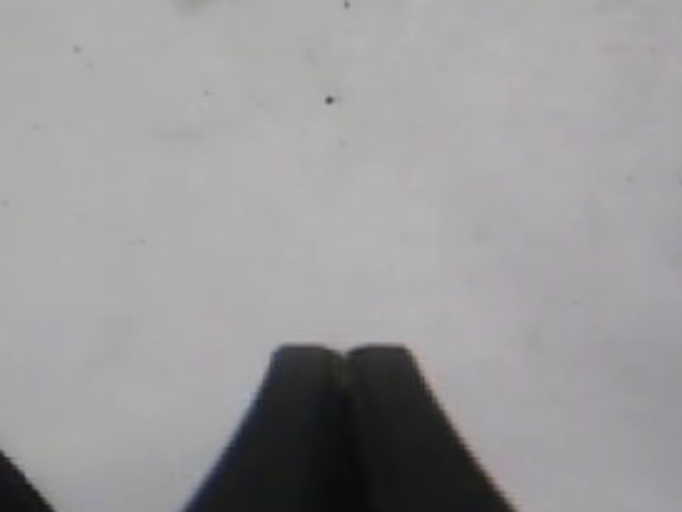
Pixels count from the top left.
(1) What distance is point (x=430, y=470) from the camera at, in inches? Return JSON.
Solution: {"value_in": 4}
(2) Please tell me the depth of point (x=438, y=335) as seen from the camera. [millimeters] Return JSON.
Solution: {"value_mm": 256}
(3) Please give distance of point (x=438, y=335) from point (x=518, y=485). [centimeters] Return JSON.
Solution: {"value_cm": 3}
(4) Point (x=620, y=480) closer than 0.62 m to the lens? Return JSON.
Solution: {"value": true}
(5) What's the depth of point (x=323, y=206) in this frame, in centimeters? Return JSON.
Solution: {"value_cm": 26}
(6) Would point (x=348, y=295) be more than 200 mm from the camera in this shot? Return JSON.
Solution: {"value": true}
